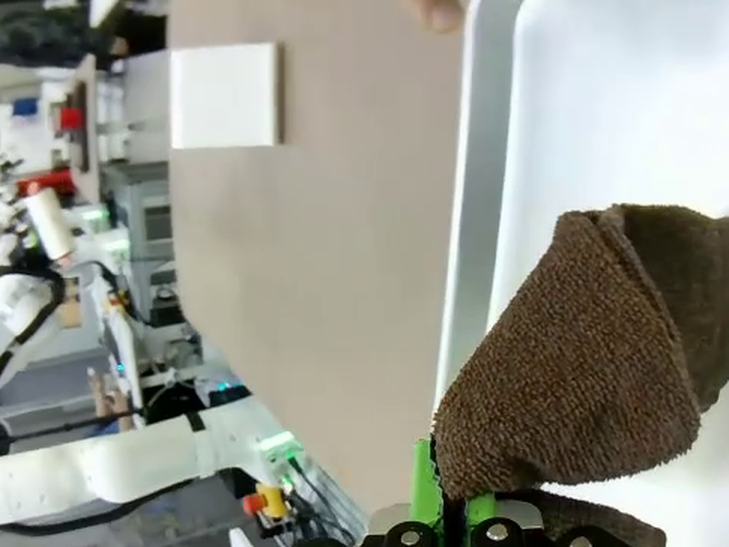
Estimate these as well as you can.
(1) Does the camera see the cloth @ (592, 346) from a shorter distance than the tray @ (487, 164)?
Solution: Yes
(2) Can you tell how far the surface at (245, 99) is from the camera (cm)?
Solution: 53.1 centimetres
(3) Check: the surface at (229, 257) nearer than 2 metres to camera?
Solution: Yes
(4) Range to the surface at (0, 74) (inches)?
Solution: 179.2 inches
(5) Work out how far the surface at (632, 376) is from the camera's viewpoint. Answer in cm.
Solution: 11.2 centimetres
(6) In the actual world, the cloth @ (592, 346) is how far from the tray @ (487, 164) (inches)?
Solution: 8.2 inches
